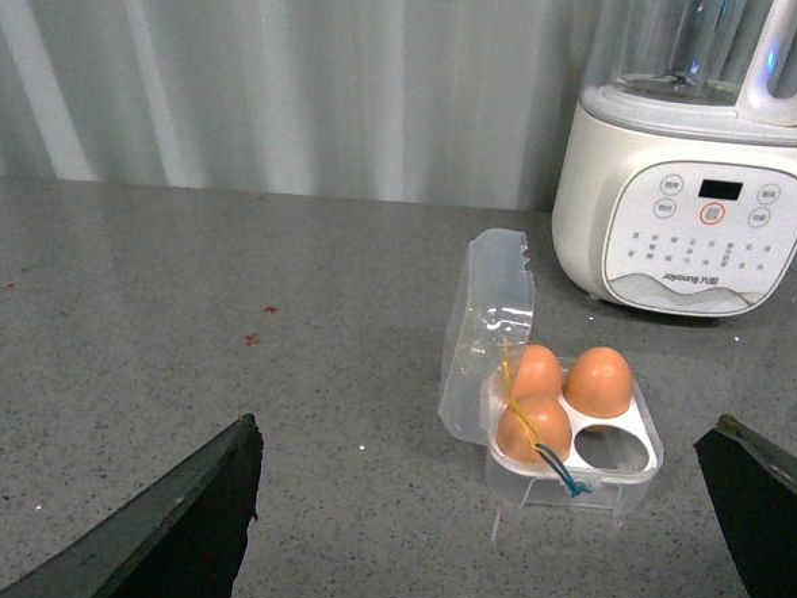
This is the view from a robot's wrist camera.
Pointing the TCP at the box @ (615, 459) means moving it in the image down.
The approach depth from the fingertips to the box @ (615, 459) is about one hundred fifty-seven millimetres.
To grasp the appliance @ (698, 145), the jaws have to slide right.
